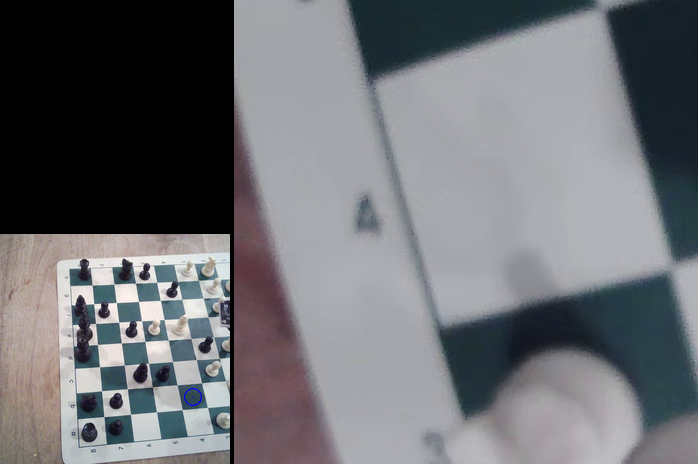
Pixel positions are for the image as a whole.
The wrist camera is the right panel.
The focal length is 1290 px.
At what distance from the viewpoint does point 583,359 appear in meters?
0.182

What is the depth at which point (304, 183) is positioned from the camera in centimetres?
19.8

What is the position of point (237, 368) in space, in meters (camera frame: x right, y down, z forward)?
(-0.038, 0.022, 0.208)

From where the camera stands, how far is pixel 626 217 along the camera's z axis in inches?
7.16

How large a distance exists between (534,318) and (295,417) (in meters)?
0.045

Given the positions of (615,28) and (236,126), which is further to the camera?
(236,126)

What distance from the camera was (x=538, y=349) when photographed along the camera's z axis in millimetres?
189

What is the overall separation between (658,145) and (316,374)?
66mm

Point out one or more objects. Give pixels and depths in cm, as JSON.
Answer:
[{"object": "board", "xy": [247, 102], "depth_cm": 20.0}]

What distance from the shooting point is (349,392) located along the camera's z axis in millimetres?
200

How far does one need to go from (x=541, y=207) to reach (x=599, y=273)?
0.013 meters

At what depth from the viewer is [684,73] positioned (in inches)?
6.95

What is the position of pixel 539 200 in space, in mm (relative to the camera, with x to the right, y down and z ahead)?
(11, -4, 186)

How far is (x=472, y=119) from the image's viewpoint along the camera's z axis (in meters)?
0.188

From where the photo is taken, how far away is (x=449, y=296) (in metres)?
0.193
